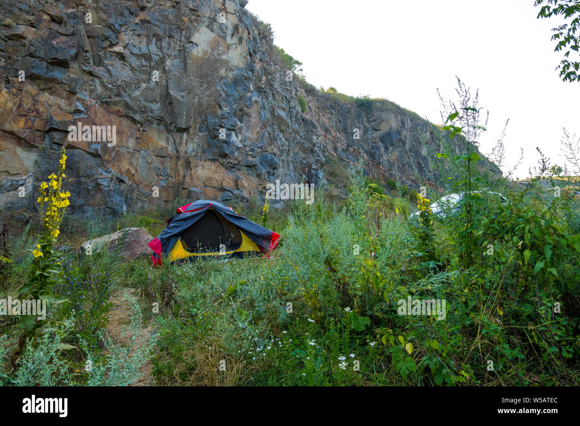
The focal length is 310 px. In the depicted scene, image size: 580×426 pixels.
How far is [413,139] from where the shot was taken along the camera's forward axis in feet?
87.8

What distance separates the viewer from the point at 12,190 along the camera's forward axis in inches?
340

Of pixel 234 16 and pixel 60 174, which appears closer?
pixel 60 174

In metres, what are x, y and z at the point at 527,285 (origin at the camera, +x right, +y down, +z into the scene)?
(1.94, 0.60, 2.50)

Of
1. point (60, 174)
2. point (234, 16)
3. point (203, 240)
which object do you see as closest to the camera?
point (60, 174)

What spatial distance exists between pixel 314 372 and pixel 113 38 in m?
13.5

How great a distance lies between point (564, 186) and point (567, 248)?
112 cm

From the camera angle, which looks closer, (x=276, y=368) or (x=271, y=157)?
(x=276, y=368)

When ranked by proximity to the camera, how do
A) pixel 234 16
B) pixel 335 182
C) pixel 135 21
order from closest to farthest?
pixel 135 21
pixel 234 16
pixel 335 182

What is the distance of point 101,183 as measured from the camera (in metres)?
10.0

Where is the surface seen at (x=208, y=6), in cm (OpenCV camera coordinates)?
(-366, -931, 1379)

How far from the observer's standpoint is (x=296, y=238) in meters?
3.77

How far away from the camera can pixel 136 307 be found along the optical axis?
2.67 metres

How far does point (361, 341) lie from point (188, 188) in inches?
432

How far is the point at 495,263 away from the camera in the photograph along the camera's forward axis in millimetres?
2699

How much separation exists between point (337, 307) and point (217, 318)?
3.77ft

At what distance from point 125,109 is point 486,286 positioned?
1226cm

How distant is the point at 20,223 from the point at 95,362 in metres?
8.32

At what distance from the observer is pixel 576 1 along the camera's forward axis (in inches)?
204

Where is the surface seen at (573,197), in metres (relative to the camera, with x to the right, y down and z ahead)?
(2.58, -0.14, 2.79)

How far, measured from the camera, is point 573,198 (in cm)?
281

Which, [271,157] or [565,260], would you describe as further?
[271,157]

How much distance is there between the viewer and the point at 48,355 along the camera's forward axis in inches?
83.8
